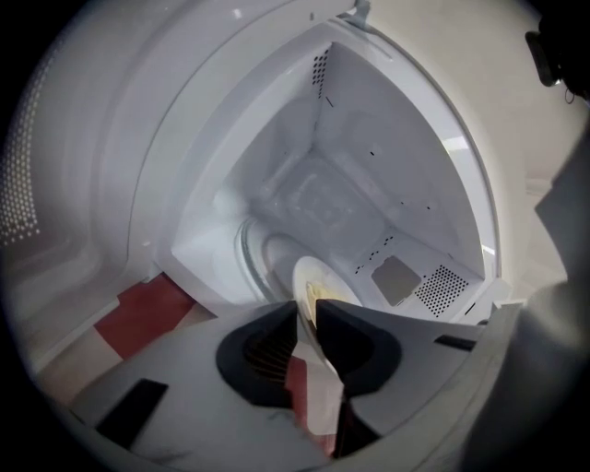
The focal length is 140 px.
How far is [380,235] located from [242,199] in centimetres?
32.8

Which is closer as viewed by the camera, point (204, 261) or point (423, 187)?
point (204, 261)

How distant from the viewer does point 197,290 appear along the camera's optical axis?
85 millimetres

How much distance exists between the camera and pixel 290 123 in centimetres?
13.0

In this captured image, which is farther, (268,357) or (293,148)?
(293,148)

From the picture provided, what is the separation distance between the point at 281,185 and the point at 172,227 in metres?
0.253

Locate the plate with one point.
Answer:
(325, 282)

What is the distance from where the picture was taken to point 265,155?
0.560 feet

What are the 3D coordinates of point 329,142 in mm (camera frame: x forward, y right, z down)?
(205, 45, -148)

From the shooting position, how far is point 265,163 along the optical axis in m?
0.191

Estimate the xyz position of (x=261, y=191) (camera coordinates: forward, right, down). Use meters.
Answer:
(0.251, -0.078, -0.077)

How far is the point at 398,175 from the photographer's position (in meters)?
0.165

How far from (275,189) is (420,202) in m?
0.267

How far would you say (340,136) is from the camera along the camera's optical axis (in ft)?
0.566

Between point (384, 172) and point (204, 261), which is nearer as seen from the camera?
point (204, 261)

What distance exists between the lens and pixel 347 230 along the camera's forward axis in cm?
33.6

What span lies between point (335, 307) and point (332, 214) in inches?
10.25

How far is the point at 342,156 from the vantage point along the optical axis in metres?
0.231
